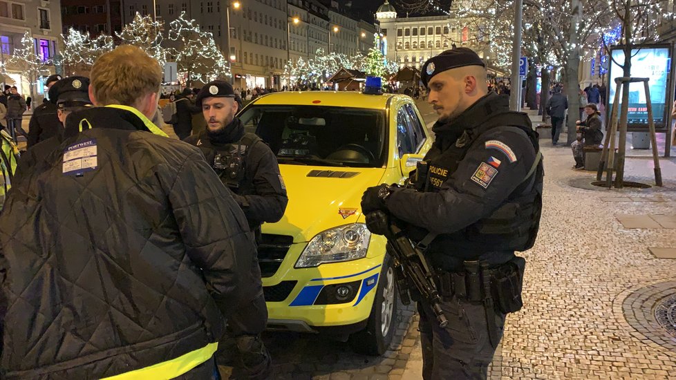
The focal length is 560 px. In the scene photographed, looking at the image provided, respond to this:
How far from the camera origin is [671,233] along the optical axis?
719 cm

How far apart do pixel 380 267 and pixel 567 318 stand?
1.88 m

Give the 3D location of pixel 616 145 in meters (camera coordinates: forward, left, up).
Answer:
(15.69, -7.80, 1.25)

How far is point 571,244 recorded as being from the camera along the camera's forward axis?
6.92 metres

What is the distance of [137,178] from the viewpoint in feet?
6.10

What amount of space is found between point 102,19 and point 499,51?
61.5 metres

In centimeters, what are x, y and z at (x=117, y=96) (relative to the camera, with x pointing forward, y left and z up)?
(201, 79, 34)

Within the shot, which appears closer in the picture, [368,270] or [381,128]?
[368,270]

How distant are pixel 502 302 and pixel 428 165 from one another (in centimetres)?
73

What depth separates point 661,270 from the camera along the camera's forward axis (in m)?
5.86

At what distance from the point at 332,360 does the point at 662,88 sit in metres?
12.7

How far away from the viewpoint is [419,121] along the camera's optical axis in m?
6.70

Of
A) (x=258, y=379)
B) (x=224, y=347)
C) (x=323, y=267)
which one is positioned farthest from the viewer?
(x=224, y=347)

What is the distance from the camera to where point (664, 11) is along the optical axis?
73.2ft

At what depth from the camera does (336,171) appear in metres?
4.78

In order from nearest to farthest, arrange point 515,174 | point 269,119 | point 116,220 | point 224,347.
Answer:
point 116,220 < point 515,174 < point 224,347 < point 269,119

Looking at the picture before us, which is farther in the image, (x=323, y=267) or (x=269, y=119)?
(x=269, y=119)

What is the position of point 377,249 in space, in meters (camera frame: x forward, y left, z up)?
(4.04, -0.29, -0.43)

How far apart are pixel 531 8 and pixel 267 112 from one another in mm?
19107

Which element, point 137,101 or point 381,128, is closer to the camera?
point 137,101

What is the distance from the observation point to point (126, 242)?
1.83 metres

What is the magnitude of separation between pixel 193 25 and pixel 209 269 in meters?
61.8

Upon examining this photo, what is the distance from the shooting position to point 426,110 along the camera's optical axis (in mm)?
43500
